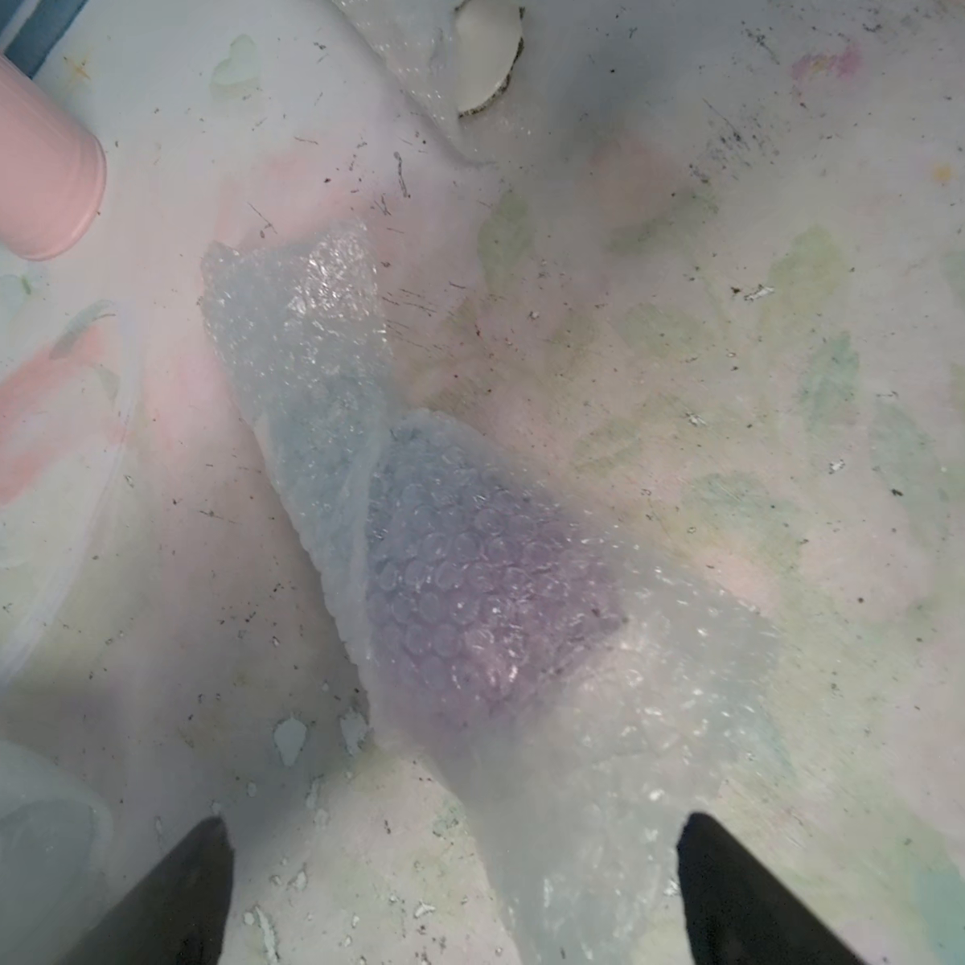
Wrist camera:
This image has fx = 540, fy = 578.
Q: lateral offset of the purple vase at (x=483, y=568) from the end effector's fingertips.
1 centimeter right.

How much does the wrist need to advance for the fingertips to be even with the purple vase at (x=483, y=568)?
It's 8 centimeters.

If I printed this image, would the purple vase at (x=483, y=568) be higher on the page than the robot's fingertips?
Yes.

